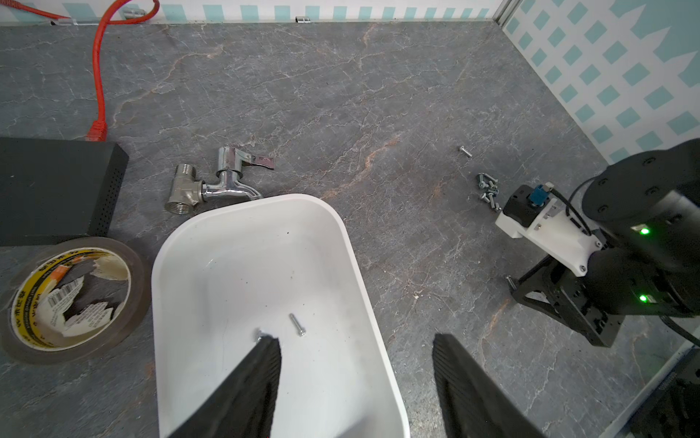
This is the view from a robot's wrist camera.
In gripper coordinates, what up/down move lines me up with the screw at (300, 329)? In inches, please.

Down 5.0 inches

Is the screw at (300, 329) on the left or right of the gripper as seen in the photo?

Left

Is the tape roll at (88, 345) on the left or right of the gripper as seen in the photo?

Left

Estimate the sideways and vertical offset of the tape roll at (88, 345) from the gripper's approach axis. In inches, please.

Left 8.6 inches and down 3.7 inches

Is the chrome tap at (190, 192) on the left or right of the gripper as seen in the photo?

Left

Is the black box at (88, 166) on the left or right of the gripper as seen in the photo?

Left

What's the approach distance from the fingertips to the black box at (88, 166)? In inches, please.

~7.1 inches

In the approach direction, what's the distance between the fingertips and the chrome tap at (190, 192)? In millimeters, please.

~184 millimeters

